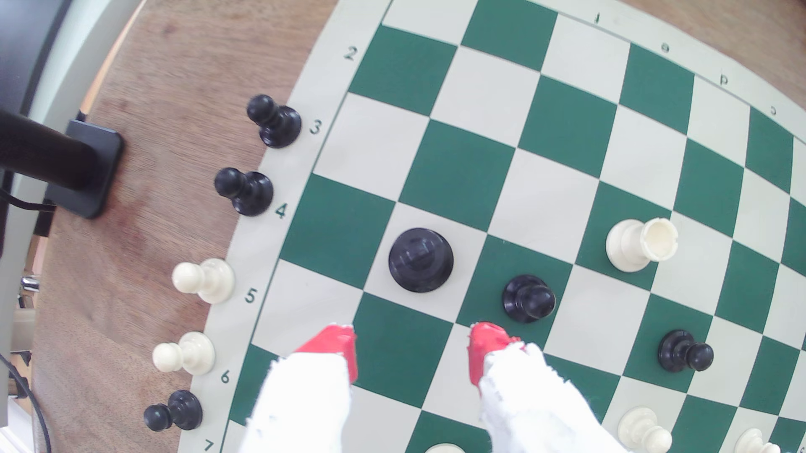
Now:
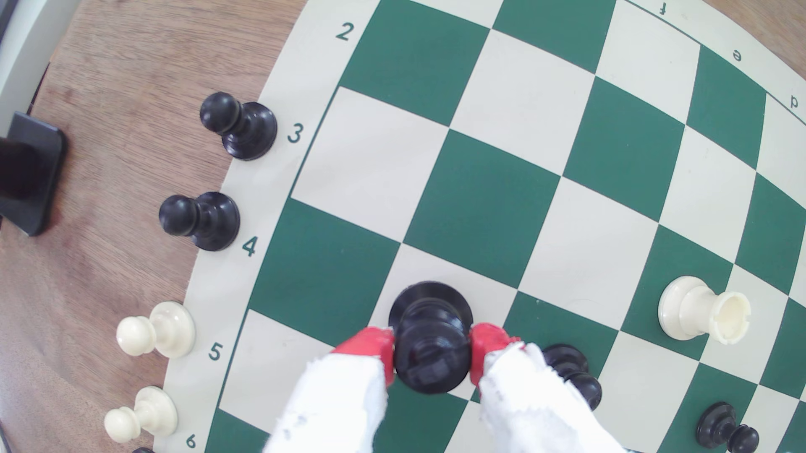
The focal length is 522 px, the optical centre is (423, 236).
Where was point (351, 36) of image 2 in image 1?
[355, 56]
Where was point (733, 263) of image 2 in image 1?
[672, 210]
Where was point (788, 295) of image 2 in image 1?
[732, 237]
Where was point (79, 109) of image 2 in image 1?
[135, 116]
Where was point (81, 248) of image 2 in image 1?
[136, 225]
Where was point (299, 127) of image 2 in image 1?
[318, 123]
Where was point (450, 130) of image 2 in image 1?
[430, 119]
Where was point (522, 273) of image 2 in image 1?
[490, 220]
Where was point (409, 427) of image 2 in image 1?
[408, 349]
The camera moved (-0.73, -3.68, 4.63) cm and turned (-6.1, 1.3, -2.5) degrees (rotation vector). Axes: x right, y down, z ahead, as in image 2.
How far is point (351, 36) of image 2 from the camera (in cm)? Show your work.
In image 1: (355, 56)
Lens distortion: too large to triangulate
Estimated depth ~ 15.2 cm
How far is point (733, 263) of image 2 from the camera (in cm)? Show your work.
In image 1: (672, 210)
Lens distortion: too large to triangulate
Estimated depth ~ 15.1 cm
